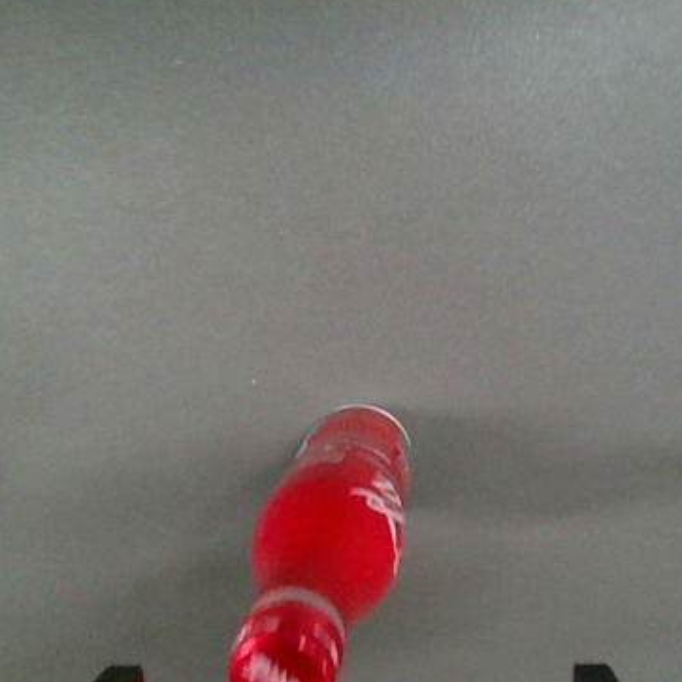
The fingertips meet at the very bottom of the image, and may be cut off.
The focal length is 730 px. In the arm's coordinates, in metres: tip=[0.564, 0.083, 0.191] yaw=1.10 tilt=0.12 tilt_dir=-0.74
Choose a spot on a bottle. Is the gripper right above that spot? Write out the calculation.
Bottle: at (326, 539)
Going straight down, the gripper lands at: (369, 563)
Offset right in the picture ≈ -0.012 m
Offset up in the picture ≈ 0.008 m
Picture right, in the arm's axes = (cos(yaw), sin(yaw)) = (cos(1.10), sin(1.10)) = (0.454, 0.891)
Picture up, in the arm's axes = (-sin(yaw), cos(yaw)) = (-0.891, 0.454)
Move = offset right · picture right + offset up · picture up = -0.012 · (0.454, 0.891) + 0.008 · (-0.891, 0.454) = (-0.013, -0.007) m
New position = tip + move = (0.564, 0.083) + (-0.013, -0.007) = (0.551, 0.076) m
Length of the move = √((-0.013)² + (-0.007)²) = 0.015 m
Lined up (within 0.02 m)? 0.015 < 0.02, so yes
